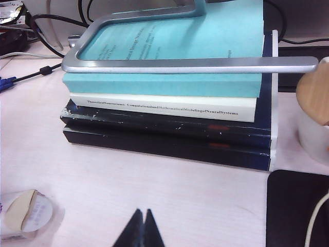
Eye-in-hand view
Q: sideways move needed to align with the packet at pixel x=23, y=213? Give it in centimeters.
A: left by 16.2 cm
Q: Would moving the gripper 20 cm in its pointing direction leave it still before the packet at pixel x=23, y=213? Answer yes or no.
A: no
